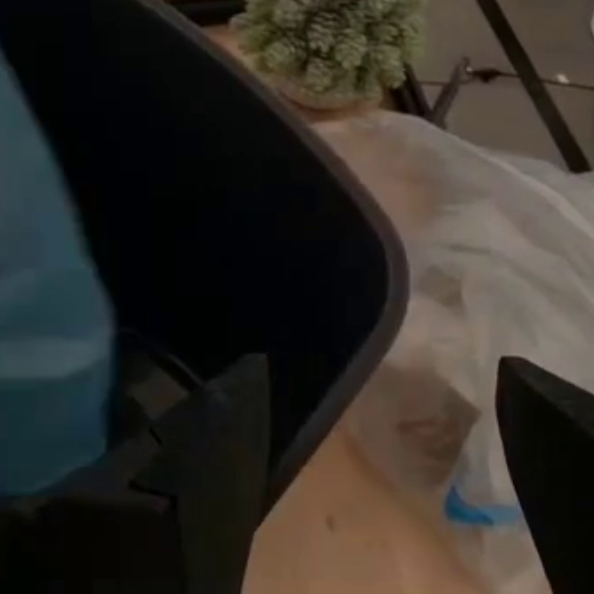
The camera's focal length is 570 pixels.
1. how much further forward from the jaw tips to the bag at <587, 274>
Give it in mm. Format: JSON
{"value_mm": 243}
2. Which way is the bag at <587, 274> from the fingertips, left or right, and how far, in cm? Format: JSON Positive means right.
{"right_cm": 15.3}
